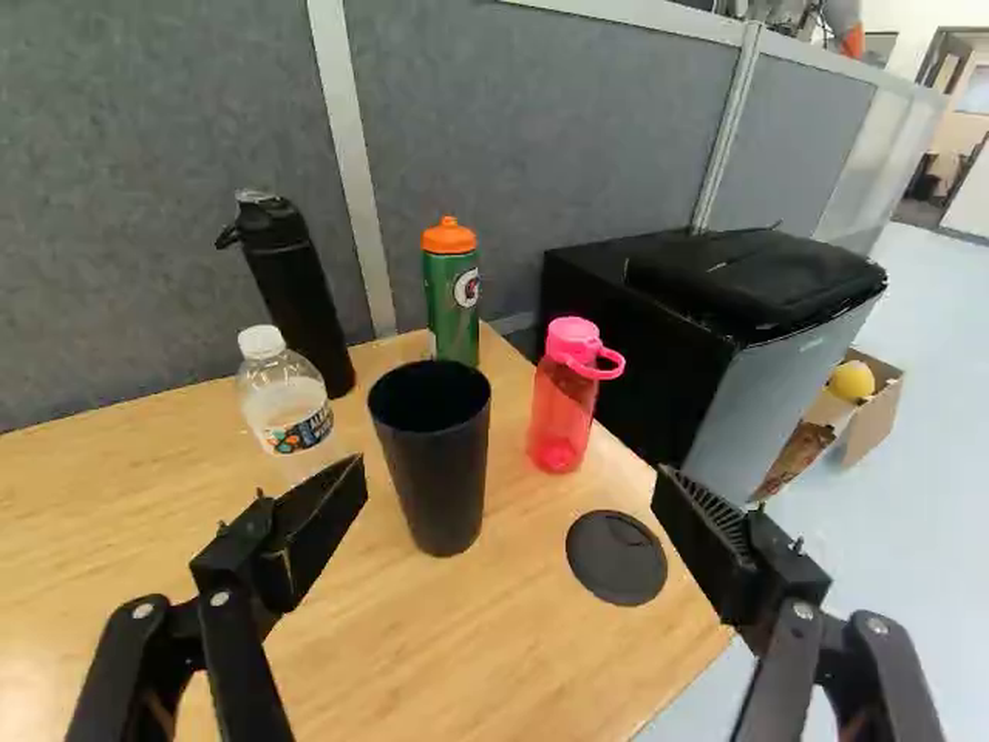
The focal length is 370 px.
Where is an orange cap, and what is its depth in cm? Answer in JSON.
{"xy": [450, 238], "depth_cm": 44.7}
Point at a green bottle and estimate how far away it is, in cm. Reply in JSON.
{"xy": [444, 330], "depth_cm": 50.8}
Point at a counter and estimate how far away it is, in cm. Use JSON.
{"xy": [462, 663], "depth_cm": 27.8}
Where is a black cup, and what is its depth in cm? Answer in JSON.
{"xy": [438, 487], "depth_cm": 27.2}
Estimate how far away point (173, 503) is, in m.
0.379
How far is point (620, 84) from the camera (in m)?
0.653
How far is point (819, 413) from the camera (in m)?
1.176
